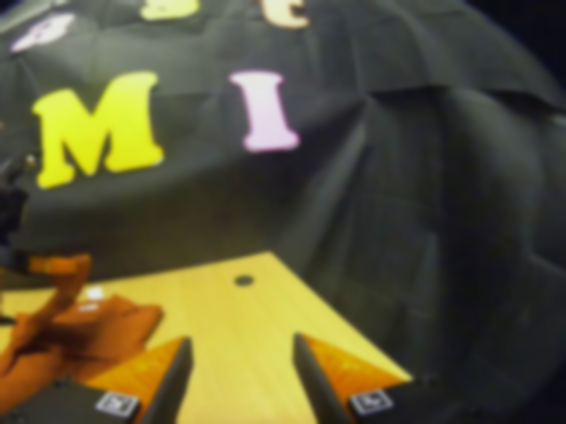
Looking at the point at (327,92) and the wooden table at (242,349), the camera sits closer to the wooden table at (242,349).
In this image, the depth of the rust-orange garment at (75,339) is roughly 295 mm.
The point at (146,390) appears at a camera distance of 63 mm.
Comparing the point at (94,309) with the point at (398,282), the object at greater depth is the point at (398,282).
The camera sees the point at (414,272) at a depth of 704 mm.
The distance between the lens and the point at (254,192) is 689 mm.
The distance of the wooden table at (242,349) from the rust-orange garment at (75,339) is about 361 mm.
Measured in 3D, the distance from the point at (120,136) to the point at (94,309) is 498 mm.
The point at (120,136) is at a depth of 471 mm.
